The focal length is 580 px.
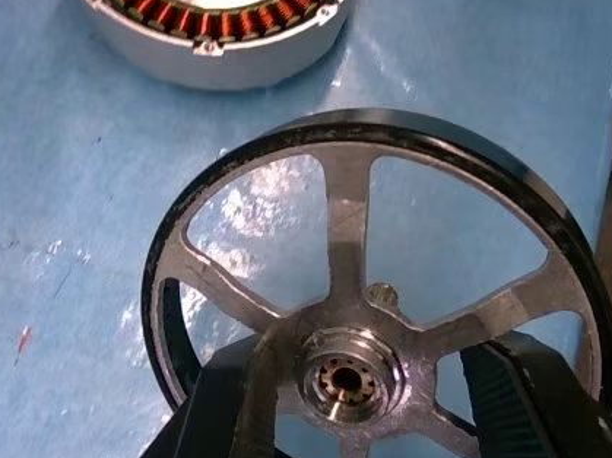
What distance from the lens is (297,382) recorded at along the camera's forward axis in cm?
10.1

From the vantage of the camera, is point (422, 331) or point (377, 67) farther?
point (377, 67)

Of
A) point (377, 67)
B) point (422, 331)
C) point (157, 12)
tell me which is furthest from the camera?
point (377, 67)

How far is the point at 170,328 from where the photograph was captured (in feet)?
0.435

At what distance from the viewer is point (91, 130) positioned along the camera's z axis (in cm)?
17.1

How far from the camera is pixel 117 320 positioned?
16.2cm

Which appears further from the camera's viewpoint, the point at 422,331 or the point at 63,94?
the point at 63,94

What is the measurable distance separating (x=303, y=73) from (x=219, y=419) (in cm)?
13.2

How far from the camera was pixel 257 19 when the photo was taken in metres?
0.157

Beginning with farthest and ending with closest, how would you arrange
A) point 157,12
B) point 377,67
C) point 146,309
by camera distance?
point 377,67 > point 157,12 > point 146,309

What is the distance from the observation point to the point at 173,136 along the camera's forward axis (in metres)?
0.173

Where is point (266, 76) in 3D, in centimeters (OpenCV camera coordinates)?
(-1.1, -4.4, 17.0)

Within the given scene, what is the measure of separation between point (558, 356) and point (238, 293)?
0.054 meters

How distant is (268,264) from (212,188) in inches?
2.86

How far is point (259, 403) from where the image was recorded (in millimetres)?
83

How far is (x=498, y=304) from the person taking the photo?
89 mm

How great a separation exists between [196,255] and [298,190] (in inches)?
2.84

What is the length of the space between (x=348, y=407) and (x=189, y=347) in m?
0.055

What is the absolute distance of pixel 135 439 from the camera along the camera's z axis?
0.157m

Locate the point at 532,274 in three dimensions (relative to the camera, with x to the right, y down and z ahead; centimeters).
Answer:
(3.5, 0.7, 8.8)

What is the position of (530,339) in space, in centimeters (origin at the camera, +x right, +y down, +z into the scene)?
(3.5, 1.7, 8.9)

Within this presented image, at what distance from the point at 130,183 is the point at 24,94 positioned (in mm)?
41

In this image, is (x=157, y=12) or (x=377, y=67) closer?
(x=157, y=12)
